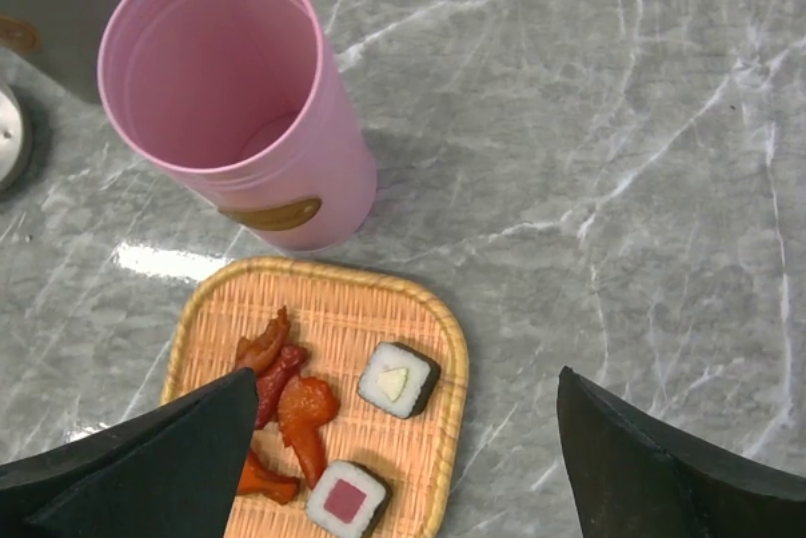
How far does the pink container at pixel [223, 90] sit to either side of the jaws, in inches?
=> 4.7in to the left
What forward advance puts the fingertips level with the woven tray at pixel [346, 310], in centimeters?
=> 15.1cm
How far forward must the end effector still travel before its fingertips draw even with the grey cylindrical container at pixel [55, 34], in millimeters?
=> 264mm
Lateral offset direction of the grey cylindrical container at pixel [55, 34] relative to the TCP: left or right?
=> left
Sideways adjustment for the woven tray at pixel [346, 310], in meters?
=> 0.048m to the left
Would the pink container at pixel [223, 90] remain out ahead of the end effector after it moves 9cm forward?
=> yep
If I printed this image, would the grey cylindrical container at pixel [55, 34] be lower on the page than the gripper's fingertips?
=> nope
